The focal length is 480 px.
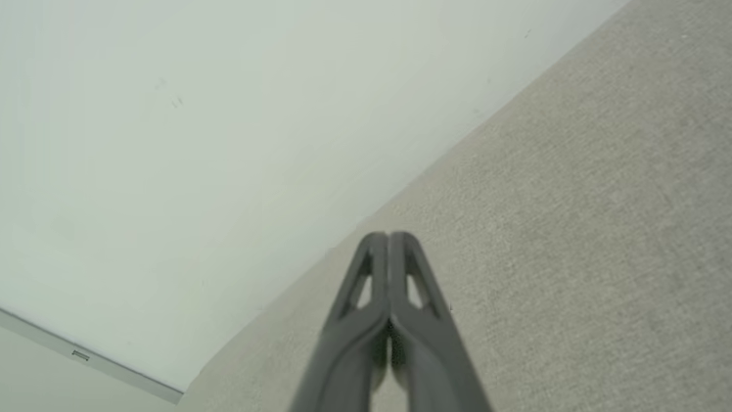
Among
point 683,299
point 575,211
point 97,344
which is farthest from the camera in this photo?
point 97,344

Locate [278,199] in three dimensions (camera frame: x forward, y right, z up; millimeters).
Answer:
(765, -138, 11)

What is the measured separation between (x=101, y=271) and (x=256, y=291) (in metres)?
0.300

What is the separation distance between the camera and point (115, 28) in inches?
24.40

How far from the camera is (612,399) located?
7.45 inches

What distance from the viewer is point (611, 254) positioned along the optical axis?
0.754 feet

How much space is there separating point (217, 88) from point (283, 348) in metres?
0.371

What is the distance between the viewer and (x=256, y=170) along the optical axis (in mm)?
737

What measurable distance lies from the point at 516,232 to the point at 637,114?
99mm

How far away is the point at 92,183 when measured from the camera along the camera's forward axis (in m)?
0.788

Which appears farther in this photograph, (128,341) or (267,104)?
(128,341)

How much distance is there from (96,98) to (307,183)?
31.8 cm

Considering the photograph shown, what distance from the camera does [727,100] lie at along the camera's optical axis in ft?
0.756

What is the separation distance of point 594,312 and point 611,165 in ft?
0.304

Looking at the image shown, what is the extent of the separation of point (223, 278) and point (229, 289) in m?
0.028

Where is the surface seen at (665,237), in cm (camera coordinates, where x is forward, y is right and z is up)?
(21.2, 13.7, -1.4)

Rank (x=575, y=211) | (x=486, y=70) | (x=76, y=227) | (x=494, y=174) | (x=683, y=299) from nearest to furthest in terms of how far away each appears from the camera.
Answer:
(x=683, y=299)
(x=575, y=211)
(x=494, y=174)
(x=486, y=70)
(x=76, y=227)

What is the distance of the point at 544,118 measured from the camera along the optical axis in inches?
14.01

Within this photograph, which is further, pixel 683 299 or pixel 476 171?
pixel 476 171

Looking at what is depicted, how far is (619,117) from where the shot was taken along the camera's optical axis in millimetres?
287

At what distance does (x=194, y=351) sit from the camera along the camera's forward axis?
103.8 centimetres

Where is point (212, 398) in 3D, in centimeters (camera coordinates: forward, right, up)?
(59.2, -19.0, -23.9)

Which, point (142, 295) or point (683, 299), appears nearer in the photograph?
point (683, 299)
